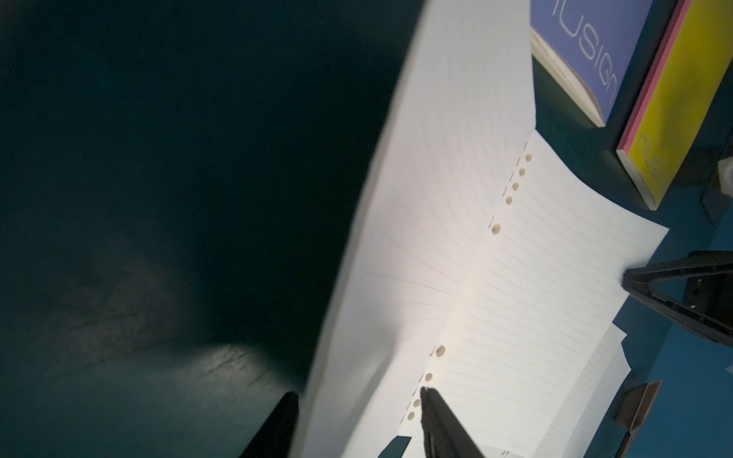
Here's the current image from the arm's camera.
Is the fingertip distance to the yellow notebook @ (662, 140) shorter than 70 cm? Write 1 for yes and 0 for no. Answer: 1
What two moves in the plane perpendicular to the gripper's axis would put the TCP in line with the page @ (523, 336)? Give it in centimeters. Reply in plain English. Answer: In gripper coordinates, pointing the fingers straight at the page @ (523, 336) calls for a shift of 12.5 cm right and 6.3 cm down.
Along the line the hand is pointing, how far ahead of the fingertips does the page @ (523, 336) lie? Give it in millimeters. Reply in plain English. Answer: The page @ (523, 336) lies ahead of the gripper tips, along the gripper axis, by 85 mm.
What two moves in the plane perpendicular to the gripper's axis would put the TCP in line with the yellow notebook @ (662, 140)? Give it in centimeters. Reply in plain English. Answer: The alignment correction needed for the yellow notebook @ (662, 140) in gripper coordinates is 28.0 cm right and 6.0 cm up.
